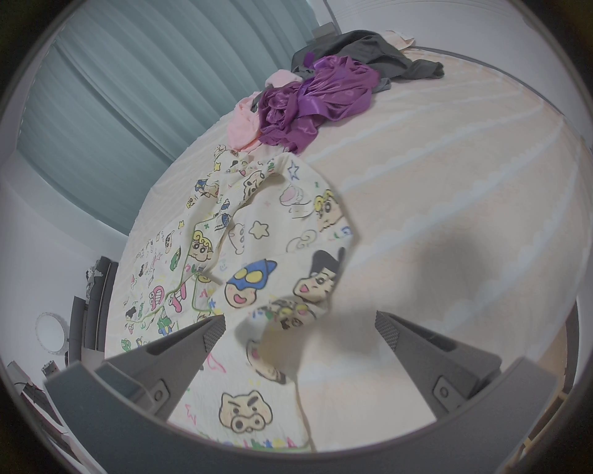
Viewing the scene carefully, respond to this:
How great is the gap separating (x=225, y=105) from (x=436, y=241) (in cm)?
160.7

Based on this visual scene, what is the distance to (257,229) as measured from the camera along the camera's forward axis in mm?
184

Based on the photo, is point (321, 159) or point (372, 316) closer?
point (372, 316)

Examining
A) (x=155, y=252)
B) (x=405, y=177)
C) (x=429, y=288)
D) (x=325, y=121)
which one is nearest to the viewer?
(x=429, y=288)

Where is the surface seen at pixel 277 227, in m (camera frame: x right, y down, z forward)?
(-0.019, -0.010, 0.176)

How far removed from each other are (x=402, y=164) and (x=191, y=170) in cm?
65.9

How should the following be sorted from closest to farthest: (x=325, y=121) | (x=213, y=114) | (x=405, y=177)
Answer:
(x=405, y=177) < (x=325, y=121) < (x=213, y=114)

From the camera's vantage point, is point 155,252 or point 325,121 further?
point 155,252

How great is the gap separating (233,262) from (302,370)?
0.142 meters

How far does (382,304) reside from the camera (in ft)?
0.344

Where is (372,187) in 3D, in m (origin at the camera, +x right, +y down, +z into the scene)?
(0.080, -0.051, 0.152)

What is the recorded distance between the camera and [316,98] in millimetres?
207

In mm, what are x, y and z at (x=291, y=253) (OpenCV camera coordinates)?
(-3, 14, 129)

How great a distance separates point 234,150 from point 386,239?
1.157 feet

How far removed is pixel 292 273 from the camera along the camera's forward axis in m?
0.122

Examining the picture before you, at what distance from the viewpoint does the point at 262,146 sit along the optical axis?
1.006 feet

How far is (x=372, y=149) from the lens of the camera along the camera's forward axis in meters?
0.175

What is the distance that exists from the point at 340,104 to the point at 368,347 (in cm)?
32.1

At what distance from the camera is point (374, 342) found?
0.313 feet

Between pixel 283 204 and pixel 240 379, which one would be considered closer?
pixel 240 379

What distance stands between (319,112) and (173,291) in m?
0.353

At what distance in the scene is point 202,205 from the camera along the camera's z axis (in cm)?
25.6

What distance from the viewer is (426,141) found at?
14.2cm
